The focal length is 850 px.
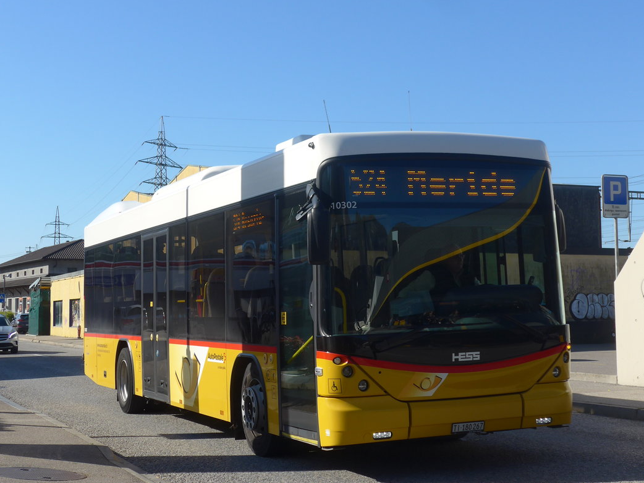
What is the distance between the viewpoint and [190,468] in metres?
8.44

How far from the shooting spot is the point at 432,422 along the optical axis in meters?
7.27

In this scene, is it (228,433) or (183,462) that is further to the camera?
(228,433)

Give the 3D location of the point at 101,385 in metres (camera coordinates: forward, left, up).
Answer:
(14.94, 3.87, -2.52)

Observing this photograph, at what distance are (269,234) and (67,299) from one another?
53985 mm

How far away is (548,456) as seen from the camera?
8.49 m

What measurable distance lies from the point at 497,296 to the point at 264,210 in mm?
2618

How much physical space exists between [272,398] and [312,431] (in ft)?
3.25

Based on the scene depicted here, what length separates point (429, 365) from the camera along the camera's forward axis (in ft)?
23.9

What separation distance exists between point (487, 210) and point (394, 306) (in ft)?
4.23

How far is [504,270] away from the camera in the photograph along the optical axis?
300 inches

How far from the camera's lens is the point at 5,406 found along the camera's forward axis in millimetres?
13684

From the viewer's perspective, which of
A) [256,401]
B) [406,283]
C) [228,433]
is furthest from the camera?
[228,433]

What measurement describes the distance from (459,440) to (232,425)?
104 inches

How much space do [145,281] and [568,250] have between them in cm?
2186

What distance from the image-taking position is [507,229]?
772cm

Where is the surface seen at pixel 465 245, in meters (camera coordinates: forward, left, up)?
(7.51, -1.27, -0.04)

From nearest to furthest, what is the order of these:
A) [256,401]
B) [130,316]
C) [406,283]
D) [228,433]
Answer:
[406,283] → [256,401] → [228,433] → [130,316]

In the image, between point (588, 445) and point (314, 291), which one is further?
point (588, 445)

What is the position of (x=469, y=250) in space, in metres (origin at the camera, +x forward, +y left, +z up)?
(7.51, -1.31, -0.08)

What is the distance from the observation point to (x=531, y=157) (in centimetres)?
811

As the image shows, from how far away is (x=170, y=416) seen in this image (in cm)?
1308
